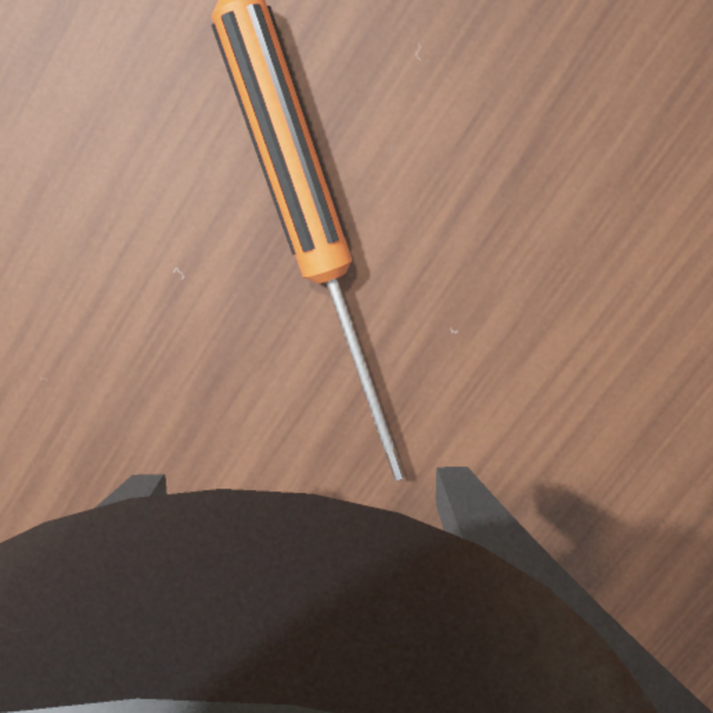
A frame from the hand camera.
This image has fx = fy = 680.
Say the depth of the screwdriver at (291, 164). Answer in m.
about 0.184 metres
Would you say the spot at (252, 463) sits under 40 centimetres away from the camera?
yes
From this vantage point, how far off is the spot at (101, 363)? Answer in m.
about 0.213 metres
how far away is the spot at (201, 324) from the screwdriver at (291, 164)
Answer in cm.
about 5.8 centimetres
